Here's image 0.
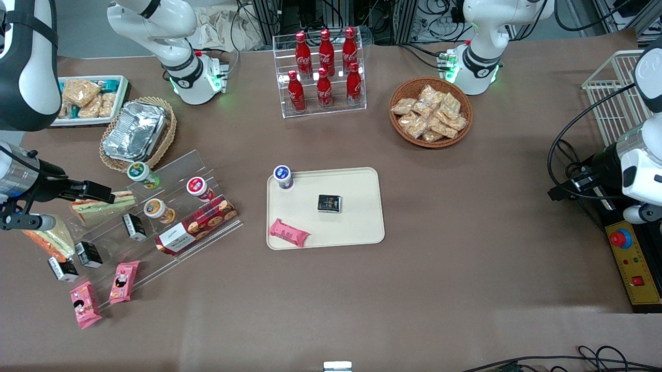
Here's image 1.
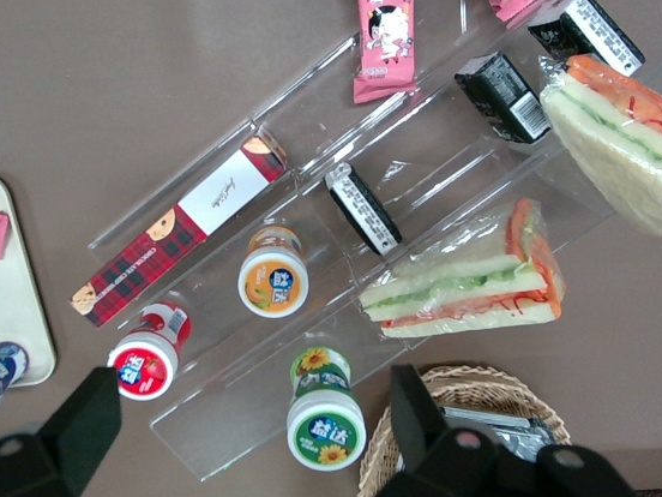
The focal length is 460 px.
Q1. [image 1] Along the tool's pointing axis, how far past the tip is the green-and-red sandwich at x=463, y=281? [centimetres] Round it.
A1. about 14 centimetres

